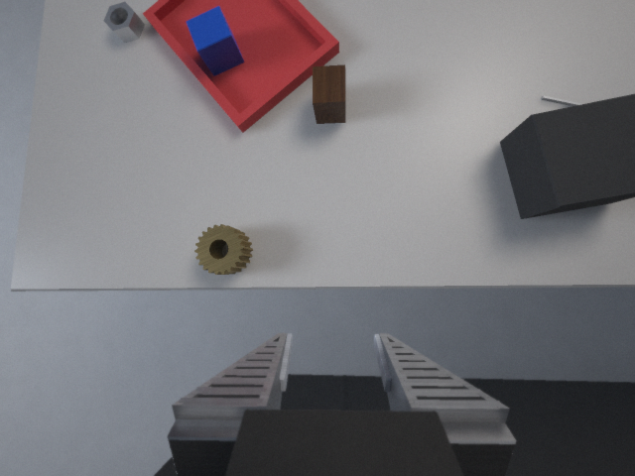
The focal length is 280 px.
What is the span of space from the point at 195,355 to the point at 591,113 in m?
1.016

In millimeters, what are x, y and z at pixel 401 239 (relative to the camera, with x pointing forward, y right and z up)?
(216, 64, -1)

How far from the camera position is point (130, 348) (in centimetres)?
92.4

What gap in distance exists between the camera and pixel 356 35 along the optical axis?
0.240 meters

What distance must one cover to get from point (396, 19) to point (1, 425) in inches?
60.45

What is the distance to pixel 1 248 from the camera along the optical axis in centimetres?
101.8

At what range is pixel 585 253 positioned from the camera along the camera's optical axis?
0.202m

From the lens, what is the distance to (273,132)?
0.779ft

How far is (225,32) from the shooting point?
0.217 metres

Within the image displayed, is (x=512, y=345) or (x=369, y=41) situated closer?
(x=369, y=41)

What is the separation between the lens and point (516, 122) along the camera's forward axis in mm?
218

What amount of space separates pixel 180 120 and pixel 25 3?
1.619m

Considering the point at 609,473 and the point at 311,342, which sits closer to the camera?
the point at 609,473

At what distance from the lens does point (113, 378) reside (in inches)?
36.11

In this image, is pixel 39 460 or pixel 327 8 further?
pixel 39 460

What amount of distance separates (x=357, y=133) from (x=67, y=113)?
10.42 inches

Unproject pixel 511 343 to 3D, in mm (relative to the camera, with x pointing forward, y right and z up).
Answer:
(811, 553, -301)
